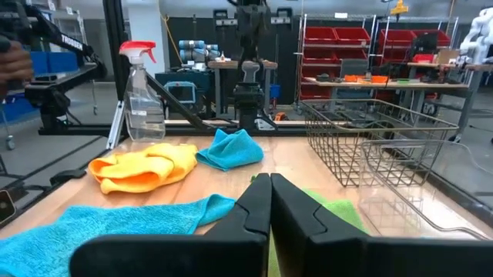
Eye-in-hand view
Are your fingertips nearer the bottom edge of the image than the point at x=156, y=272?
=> No.
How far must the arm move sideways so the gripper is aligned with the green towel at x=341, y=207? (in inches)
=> Looks like 4.4 inches right.
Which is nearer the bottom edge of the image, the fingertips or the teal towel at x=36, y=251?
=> The teal towel at x=36, y=251 is nearer the bottom of the image than the fingertips.
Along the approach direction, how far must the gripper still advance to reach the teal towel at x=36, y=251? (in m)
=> 0.135 meters in the pointing direction.
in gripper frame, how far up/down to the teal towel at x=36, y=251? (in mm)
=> Go 174 millimeters down.
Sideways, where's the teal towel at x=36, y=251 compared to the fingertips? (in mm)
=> Just about 264 millimeters left.
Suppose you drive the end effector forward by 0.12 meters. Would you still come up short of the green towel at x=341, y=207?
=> Yes.
